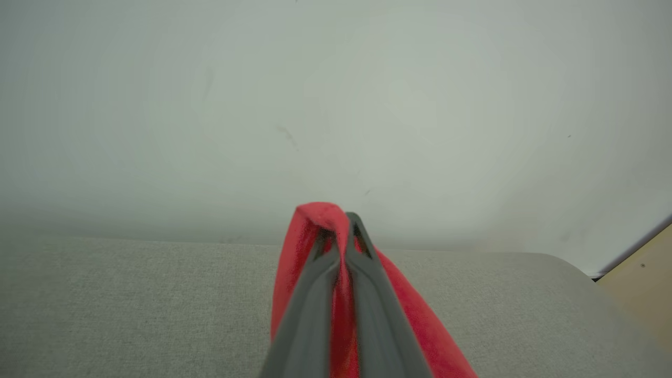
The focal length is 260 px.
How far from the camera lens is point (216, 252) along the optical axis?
10.73 inches

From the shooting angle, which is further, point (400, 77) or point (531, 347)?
point (400, 77)

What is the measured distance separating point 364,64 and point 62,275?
1.276 ft

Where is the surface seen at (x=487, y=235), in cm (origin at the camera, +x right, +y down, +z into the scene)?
(39.1, 8.7, 64.8)

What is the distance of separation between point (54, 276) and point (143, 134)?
202 millimetres

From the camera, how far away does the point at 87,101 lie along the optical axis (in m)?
0.294

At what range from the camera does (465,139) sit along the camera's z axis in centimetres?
45.1

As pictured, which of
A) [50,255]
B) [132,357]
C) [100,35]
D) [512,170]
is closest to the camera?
[132,357]

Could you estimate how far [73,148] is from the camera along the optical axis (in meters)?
0.322

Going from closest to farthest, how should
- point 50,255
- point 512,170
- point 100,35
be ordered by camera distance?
point 50,255 < point 100,35 < point 512,170

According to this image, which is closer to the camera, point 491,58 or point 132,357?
point 132,357

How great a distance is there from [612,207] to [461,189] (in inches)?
22.83

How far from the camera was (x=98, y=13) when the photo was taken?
9.82 inches

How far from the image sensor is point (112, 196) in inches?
14.75

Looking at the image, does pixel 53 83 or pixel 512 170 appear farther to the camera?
pixel 512 170

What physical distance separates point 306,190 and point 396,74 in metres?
0.228

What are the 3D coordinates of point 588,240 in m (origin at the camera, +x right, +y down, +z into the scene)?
(0.828, 0.128, 0.798)

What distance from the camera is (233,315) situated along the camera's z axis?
8.55 inches

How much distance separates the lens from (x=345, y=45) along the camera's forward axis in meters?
0.321

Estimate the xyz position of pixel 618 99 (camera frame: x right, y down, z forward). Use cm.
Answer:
(55.8, -20.2, 46.9)

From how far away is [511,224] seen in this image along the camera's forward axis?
2.107 feet

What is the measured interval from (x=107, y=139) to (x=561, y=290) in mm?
706

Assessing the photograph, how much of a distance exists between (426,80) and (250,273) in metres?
0.351
